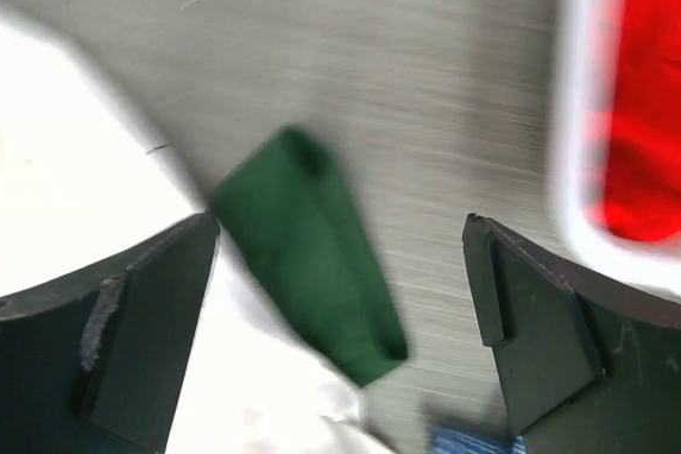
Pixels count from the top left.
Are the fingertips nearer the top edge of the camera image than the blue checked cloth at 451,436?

yes

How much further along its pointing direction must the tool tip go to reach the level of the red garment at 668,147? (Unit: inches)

about 2.6 in

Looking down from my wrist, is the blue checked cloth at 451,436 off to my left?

no

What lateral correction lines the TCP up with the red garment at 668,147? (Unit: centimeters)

15.4 cm to the right

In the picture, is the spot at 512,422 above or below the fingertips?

below

